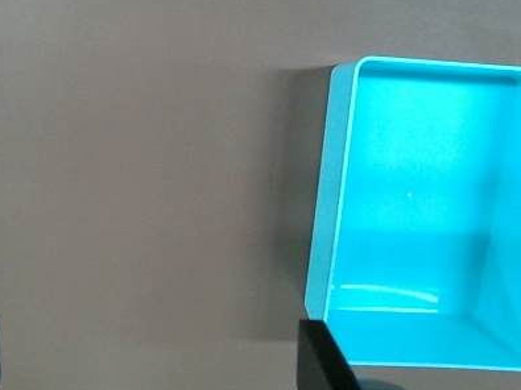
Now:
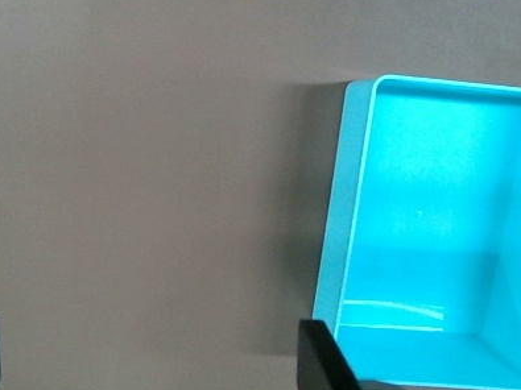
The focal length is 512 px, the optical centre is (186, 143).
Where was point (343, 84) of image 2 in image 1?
[328, 69]
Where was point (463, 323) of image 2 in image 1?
[455, 304]
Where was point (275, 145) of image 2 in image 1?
[261, 132]
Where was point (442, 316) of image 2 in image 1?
[434, 298]
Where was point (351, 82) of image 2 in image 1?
[336, 66]
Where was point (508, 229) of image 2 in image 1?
[498, 210]
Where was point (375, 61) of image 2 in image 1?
[360, 44]
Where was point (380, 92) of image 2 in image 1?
[362, 75]
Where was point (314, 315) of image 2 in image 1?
[307, 303]
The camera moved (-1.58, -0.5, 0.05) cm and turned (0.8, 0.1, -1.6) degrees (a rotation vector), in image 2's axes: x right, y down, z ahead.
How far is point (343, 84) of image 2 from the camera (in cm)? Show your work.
Match in image 1: (328, 69)
Lens distortion: small
With the camera's turn undone = (328, 69) rotated by (-0.8, -0.1, 1.6) degrees = (329, 80)
Parallax in x = 329 − 343 = -14 px
Pixels from centre = 329 − 186 = 143 px
Depth = (focal length × move right − pixels from centre × move ahead) / parallax = (512 × (-1.58) − 143 × 0.05) / (-14) = (-808.96 − 7.15) / (-14) = -816.11 / (-14) = 58.3 cm
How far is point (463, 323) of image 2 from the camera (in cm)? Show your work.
Match in image 1: (455, 304)
Lens distortion: small
With the camera's turn undone = (455, 304) rotated by (-0.8, -0.1, 1.6) degrees = (450, 319)
Parallax in x = 450 − 463 = -13 px
Pixels from centre = 450 − 186 = 264 px
Depth = (focal length × move right − pixels from centre × move ahead) / parallax = (512 × (-1.58) − 264 × 0.05) / (-13) = (-808.96 − 13.2) / (-13) = -822.16 / (-13) = 63.2 cm
